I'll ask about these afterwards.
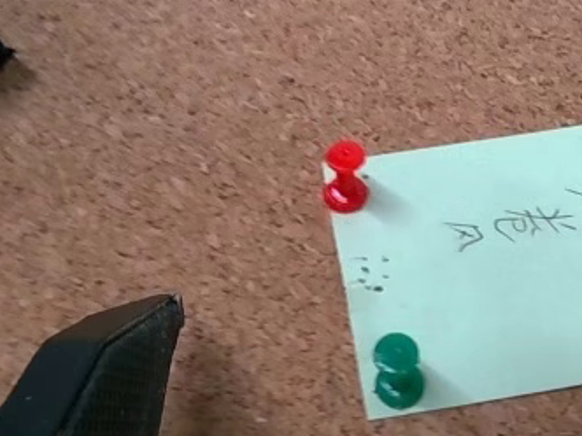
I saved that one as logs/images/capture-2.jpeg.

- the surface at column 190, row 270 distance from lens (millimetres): 122
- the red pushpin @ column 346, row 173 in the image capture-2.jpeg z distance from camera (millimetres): 121
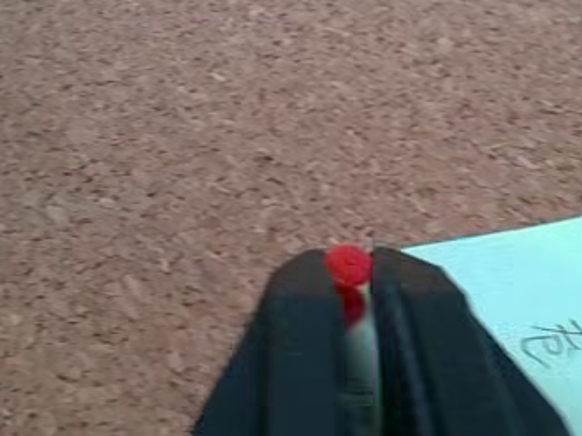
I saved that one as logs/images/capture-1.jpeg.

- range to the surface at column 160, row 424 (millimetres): 96
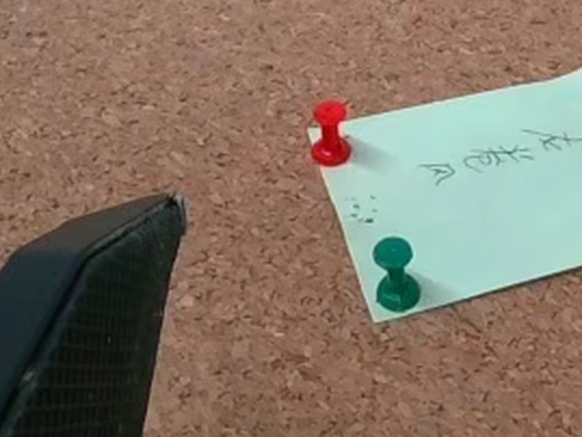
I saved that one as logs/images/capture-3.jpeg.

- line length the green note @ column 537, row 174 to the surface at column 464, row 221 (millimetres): 20
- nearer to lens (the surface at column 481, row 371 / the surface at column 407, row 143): surface at column 481, row 371
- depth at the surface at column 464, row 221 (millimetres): 162
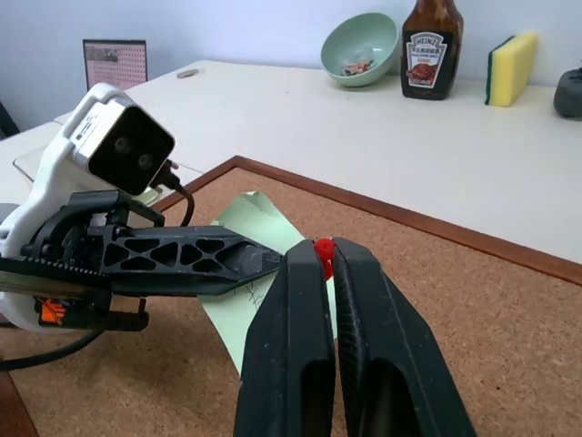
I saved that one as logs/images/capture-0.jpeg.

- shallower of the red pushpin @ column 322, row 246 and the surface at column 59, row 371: red pushpin @ column 322, row 246
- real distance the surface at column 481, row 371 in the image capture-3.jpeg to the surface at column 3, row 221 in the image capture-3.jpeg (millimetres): 96
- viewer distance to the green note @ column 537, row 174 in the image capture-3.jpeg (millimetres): 169
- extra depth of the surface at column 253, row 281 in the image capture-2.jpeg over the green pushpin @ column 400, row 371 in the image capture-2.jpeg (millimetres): 22
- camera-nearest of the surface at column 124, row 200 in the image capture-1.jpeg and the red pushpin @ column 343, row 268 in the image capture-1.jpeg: red pushpin @ column 343, row 268 in the image capture-1.jpeg
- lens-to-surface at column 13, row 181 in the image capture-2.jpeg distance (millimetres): 136
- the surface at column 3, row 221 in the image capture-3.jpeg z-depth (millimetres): 172
